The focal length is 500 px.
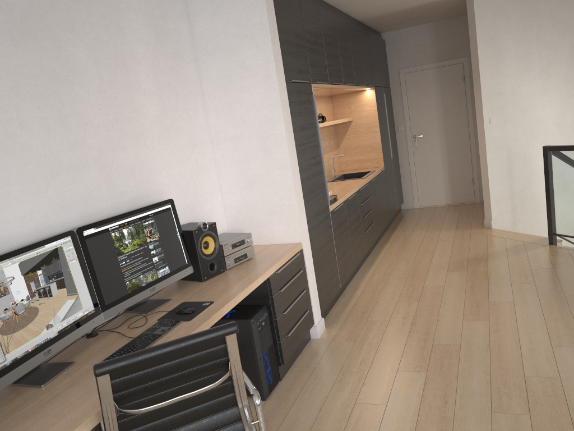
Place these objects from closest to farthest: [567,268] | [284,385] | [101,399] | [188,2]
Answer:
[101,399], [284,385], [188,2], [567,268]

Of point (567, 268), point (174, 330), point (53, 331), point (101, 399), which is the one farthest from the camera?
point (567, 268)

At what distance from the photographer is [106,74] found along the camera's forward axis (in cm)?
273

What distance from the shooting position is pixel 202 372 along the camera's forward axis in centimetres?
171

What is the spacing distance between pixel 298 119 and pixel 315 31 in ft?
3.41

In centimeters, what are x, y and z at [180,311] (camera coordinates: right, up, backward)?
(-54, -48, -252)

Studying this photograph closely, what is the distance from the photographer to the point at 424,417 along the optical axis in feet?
8.55

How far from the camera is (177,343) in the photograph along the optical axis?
5.15ft

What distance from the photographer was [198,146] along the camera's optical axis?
354cm

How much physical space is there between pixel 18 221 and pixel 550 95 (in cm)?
611

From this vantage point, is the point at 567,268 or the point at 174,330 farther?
the point at 567,268

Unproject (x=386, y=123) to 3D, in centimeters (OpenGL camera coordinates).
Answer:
(141, 130, -703)

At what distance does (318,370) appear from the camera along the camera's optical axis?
10.7 ft

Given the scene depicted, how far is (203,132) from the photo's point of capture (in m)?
3.62

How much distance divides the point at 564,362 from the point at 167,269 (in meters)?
2.36

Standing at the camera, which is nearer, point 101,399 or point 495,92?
point 101,399

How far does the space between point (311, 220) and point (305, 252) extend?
0.31 meters

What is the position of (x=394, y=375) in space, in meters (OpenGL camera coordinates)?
(0.66, -0.98, -3.06)

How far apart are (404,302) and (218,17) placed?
8.74ft

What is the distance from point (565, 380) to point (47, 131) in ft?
9.78

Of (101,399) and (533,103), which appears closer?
(101,399)

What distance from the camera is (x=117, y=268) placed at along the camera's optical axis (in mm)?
2497

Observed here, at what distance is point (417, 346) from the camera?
3.37 m
